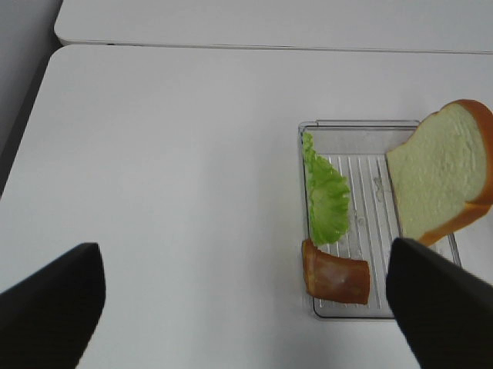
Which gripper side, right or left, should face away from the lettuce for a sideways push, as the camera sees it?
left
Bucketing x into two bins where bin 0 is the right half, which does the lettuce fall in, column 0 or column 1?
column 0
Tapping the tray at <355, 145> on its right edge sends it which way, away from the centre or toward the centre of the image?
toward the centre
